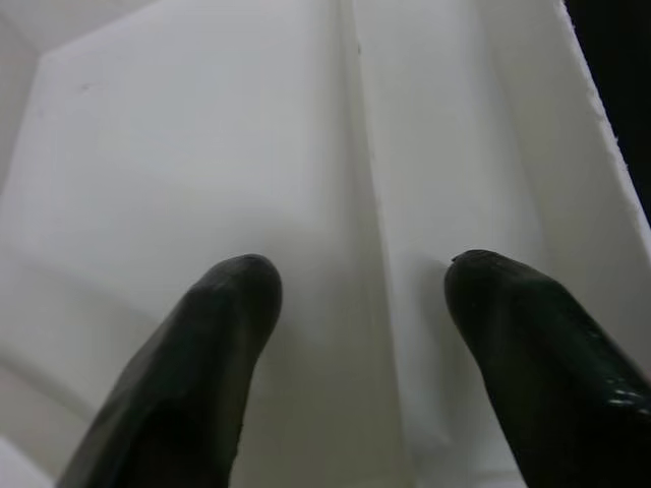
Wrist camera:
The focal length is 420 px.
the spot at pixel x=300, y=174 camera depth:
0.14 metres
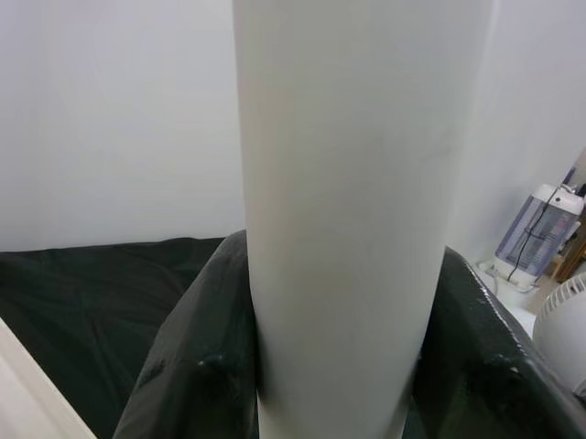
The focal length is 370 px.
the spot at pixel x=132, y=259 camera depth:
0.54 metres
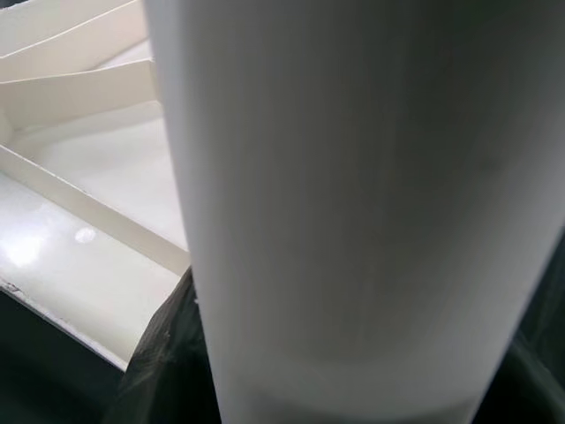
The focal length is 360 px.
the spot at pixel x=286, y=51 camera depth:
0.04 metres
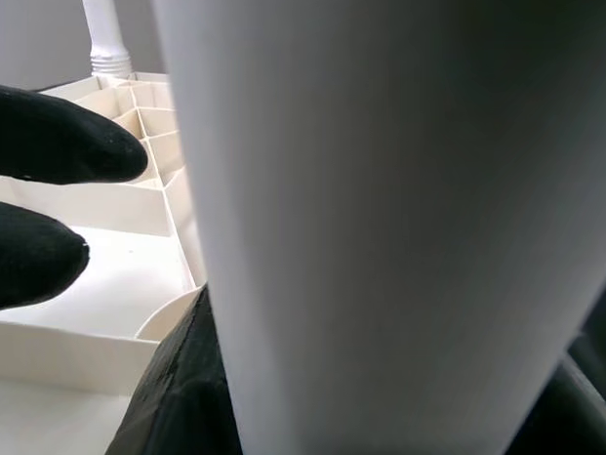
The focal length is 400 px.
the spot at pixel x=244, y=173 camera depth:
0.05 metres
